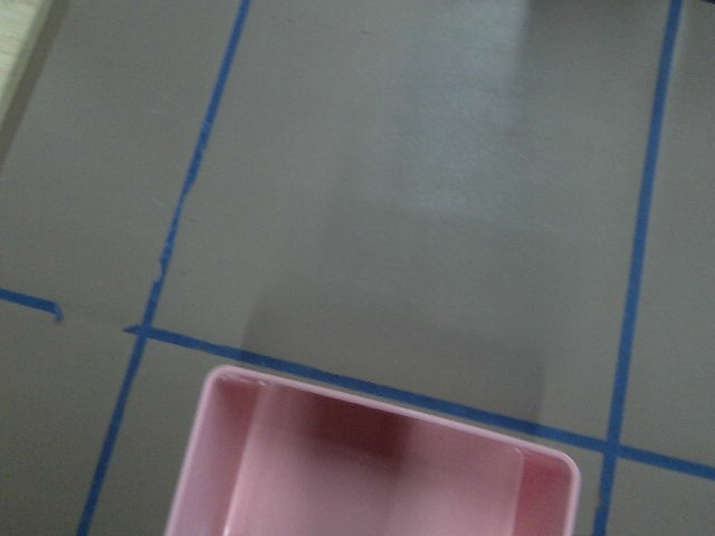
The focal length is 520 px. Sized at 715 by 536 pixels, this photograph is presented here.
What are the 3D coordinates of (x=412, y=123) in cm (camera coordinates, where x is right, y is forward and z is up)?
(5.1, 48.5, 13.4)

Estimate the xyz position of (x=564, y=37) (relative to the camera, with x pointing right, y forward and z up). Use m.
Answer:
(0.195, 0.489, 0.217)

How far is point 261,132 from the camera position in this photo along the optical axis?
19.52 inches

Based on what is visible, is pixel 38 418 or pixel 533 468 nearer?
pixel 533 468

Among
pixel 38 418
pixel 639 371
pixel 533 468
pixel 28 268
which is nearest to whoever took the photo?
pixel 533 468

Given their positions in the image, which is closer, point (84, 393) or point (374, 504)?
point (374, 504)

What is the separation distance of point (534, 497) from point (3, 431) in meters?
0.450

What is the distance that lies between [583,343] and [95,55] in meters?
0.545

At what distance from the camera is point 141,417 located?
0.448 metres

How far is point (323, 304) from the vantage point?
0.456m

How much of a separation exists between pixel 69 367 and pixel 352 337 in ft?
0.839

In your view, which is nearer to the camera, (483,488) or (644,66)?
(483,488)

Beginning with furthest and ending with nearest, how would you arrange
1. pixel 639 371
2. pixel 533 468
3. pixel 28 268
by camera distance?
pixel 28 268
pixel 639 371
pixel 533 468

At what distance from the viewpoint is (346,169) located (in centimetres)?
48.1

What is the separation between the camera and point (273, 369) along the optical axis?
44.7 centimetres

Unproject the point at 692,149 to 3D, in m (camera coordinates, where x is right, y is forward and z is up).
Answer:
(0.296, 0.457, 0.104)

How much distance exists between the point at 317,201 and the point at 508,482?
0.947 feet

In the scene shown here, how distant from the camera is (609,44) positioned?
0.483 metres

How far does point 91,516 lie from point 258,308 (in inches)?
8.75

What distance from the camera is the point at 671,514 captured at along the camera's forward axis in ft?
1.312

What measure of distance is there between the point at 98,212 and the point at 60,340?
123mm

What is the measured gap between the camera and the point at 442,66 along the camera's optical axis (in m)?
0.494

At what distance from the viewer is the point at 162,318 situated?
46.5 centimetres
